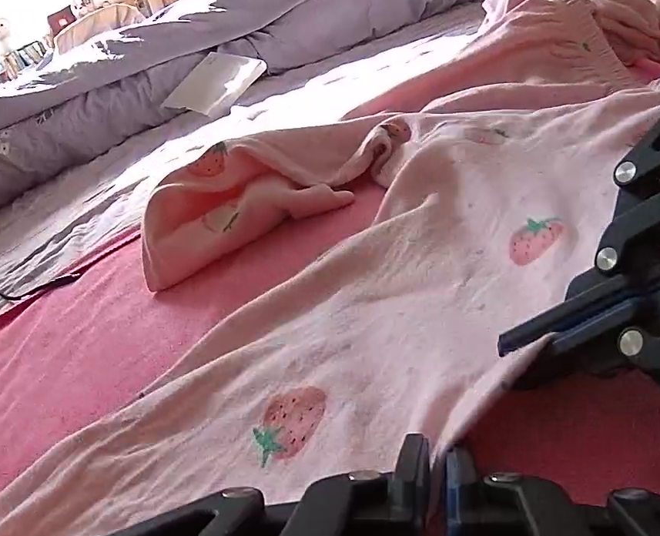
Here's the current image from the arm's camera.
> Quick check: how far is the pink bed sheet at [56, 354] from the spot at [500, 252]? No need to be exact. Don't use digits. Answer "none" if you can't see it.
thirty centimetres
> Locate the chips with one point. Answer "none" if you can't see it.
none
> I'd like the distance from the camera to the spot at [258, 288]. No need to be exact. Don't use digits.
thirty-four centimetres
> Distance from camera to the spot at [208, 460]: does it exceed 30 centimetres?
no
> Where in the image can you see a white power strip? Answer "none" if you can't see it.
none
